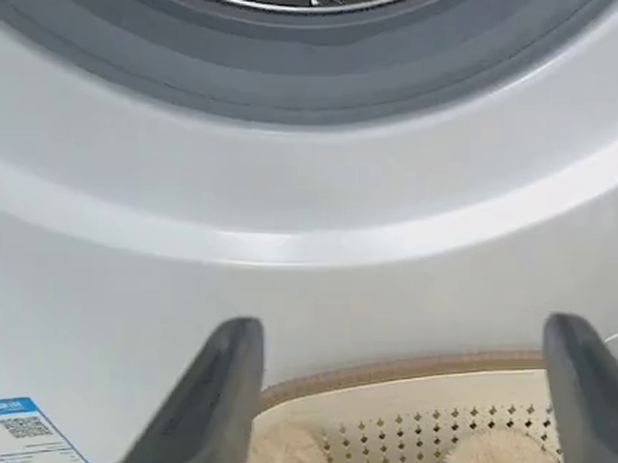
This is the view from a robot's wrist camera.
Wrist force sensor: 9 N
Q1. How far is it from the spot at pixel (553, 13) over to the spot at pixel (364, 378) in m? Leave out the unit.
A1. 0.243

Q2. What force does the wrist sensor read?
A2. The wrist force sensor reads 9 N.

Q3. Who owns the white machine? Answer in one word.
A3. Unknown

Q4. dist the washing machine at pixel (378, 171) to the brown-rimmed white basket at pixel (378, 435) in m? Leave out the unit.
A4. 0.200

Q5. Taking depth into account, what's the distance between the spot at pixel (527, 208) and the spot at pixel (495, 80) in m? Leave out the unit.
A5. 0.076

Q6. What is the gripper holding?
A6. The gripper doesn't appear to be holding anything.

Q7. Do you think the spot at pixel (101, 240) or the spot at pixel (495, 80) is closer to the camera?
A7. spot at pixel (495, 80)

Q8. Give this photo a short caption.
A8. Laundry time, seen from a gripper

